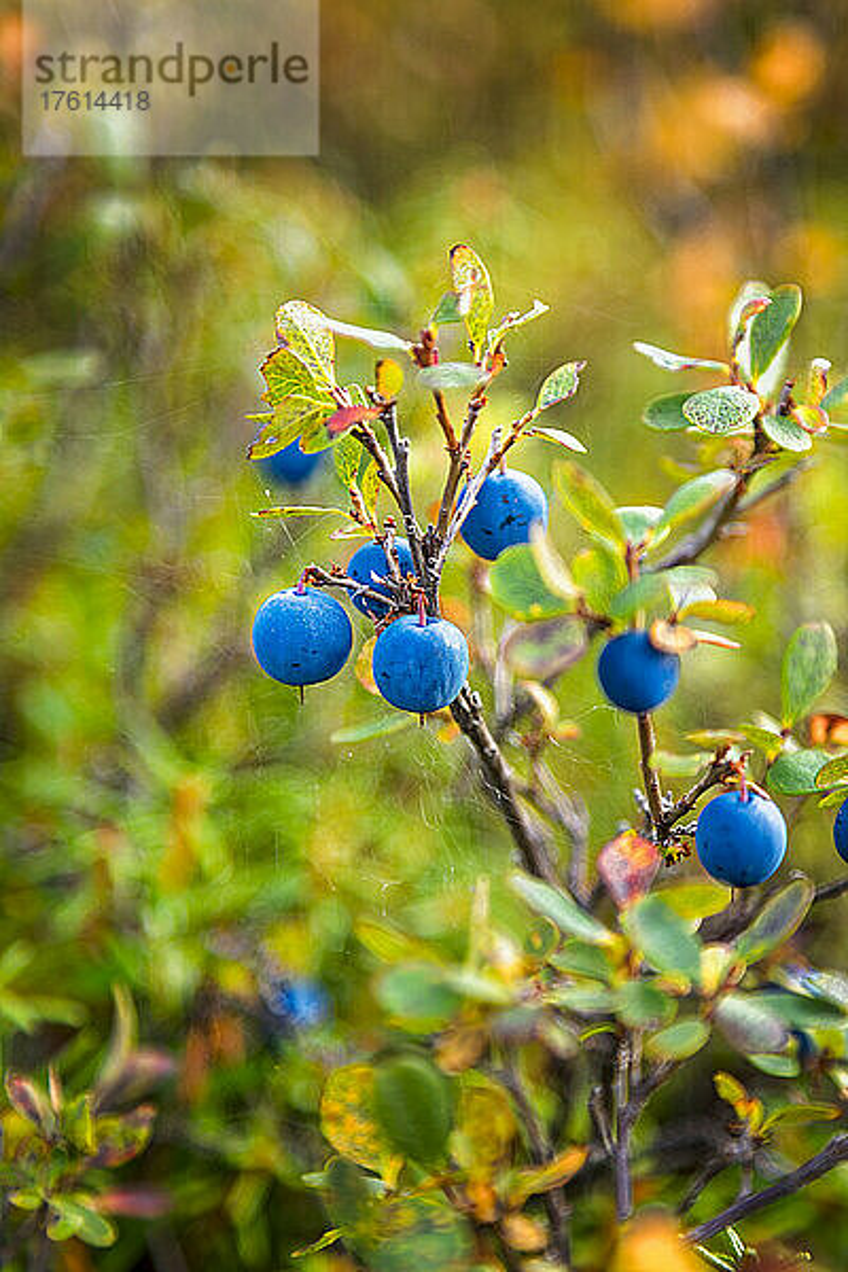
- How far off is the green leaf at (473,293) from whoever took this picture?
A. 6.1 centimeters
B. 3.9 centimeters
C. 14.6 centimeters
D. 9.4 centimeters
- C
- what is distance of the thin branch at (503,787) to the camera
A. 15.9 centimeters
B. 7.2 centimeters
C. 1.5 centimeters
D. 3.3 centimeters
- A
- the cluster of blue berries at (405,641), width
A. 2.6 centimeters
B. 4.3 centimeters
- A
- How far is the cluster of blue berries at (405,641) from me, looking through this camera?
A. 14.2 centimeters
B. 25.4 centimeters
C. 45.5 centimeters
D. 8.0 centimeters
- A
